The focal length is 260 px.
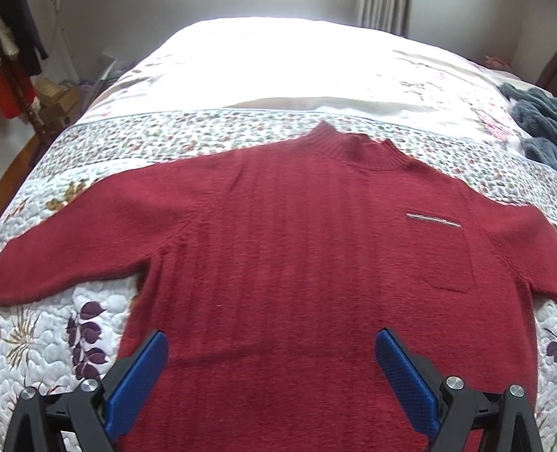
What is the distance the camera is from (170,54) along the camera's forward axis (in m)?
0.679

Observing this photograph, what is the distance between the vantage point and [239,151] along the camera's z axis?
1.139ft

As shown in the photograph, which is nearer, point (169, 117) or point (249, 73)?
point (169, 117)

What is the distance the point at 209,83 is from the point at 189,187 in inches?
14.58

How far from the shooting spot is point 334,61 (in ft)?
2.009

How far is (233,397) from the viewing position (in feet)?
0.541

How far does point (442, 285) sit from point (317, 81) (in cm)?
49.6

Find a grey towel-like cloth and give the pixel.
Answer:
(556,144)

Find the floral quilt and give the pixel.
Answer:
(35,331)

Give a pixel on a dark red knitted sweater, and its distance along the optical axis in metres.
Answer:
[293,273], 0.234 metres

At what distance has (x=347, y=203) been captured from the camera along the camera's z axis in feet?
0.947

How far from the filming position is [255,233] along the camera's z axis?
26.2 centimetres

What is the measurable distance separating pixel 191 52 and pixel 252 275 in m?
0.812

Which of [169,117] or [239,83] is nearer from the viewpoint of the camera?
[169,117]

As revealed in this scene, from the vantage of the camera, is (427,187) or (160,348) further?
(427,187)

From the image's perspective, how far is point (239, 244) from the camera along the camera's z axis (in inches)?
9.96

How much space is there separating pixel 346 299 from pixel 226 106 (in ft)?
1.325

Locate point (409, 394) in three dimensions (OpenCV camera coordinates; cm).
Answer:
(5.0, 6.1, 7.0)

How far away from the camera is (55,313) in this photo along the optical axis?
19.4 cm

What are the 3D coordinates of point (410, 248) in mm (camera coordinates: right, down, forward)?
(145, 21, 254)
